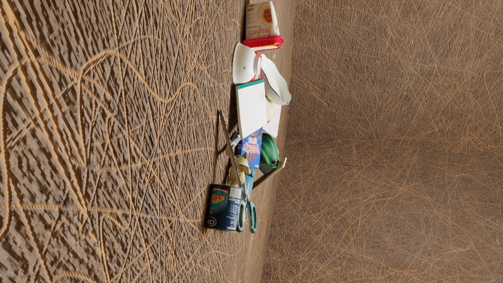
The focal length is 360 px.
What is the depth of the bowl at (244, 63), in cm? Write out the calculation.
Edges: (239, 42), (239, 84)
Real size ≈ 11.7 cm
Size in the image = 84 - 42 = 42 px
Depth = focal length × real size / size in the image = 360 × 11.7 / 42 = 100.3 cm
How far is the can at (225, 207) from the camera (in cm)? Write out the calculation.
Edges: (226, 185), (220, 230)
Real size ≈ 11.2 cm
Size in the image = √((226 - 220)² + (230 - 185)²) = 45 px
Depth = focal length × real size / size in the image = 360 × 11.2 / 45 = 89.6 cm
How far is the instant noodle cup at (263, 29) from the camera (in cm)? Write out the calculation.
Edges: (263, 2), (263, 50)
Real size ≈ 14.2 cm
Size in the image = 50 - 2 = 48 px
Depth = focal length × real size / size in the image = 360 × 14.2 / 48 = 106.5 cm
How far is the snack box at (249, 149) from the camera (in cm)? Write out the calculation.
Edges: (260, 128), (256, 168)
Real size ≈ 13.2 cm
Size in the image = √((260 - 256)² + (168 - 128)²) = 40 px
Depth = focal length × real size / size in the image = 360 × 13.2 / 40 = 118.8 cm
